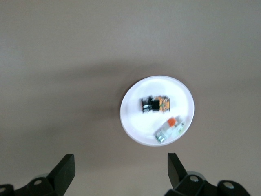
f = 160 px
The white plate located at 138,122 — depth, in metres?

0.415 m

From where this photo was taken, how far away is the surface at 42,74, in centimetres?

37.6 cm

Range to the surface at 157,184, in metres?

0.479 m

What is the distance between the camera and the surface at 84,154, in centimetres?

44.2 cm

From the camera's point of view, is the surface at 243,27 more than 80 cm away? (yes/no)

no

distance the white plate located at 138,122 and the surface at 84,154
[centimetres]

17.9 cm

